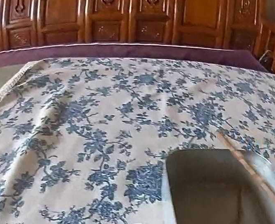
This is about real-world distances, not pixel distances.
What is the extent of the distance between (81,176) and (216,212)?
168 millimetres

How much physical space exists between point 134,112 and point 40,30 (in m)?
1.097

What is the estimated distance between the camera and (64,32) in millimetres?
1283

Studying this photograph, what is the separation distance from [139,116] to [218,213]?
0.216 m

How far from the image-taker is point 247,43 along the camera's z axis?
126.2 cm

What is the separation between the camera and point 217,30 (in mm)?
1254

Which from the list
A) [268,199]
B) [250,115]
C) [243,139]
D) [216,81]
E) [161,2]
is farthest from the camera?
[161,2]

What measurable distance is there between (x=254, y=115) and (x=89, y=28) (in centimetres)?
104.8

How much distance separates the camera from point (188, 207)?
0.853ft

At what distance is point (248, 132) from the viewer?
396 mm

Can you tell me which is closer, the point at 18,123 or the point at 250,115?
the point at 18,123

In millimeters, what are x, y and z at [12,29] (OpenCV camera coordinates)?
(-697, -508, 1271)

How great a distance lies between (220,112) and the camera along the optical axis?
0.451 metres

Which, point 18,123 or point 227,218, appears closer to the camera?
point 227,218

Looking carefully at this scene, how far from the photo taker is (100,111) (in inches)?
17.15

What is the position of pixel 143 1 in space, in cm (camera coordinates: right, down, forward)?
(1.4, -57.9, 122.9)

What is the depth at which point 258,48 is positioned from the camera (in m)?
1.228
